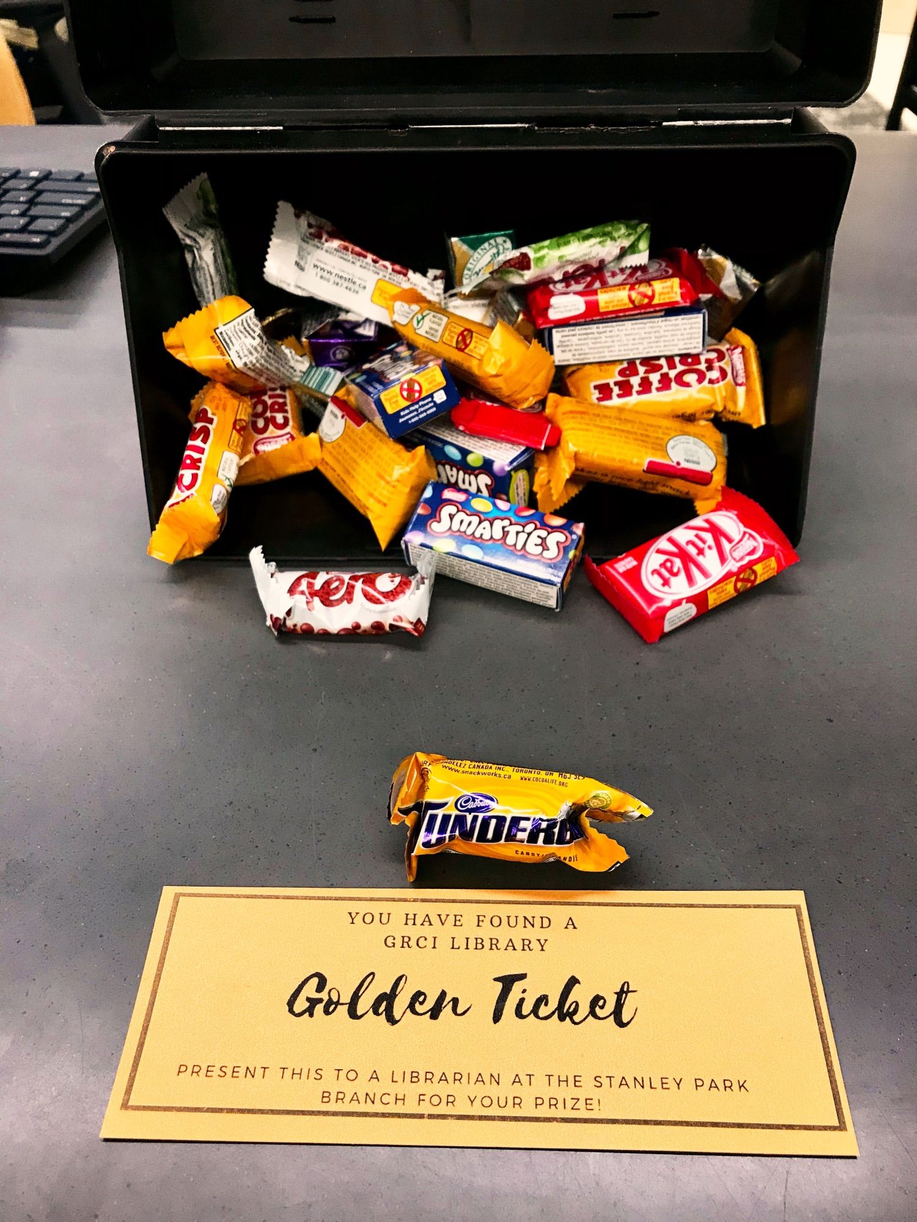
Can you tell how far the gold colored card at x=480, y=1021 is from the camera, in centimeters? The gold colored card at x=480, y=1021 sits about 35.1 centimeters away.
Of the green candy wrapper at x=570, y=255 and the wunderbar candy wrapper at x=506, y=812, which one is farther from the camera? That's the green candy wrapper.
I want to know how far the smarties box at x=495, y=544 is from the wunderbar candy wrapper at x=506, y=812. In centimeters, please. Estimated: 10.9 centimeters.
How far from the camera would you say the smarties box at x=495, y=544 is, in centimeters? I'd say 44.8 centimeters.
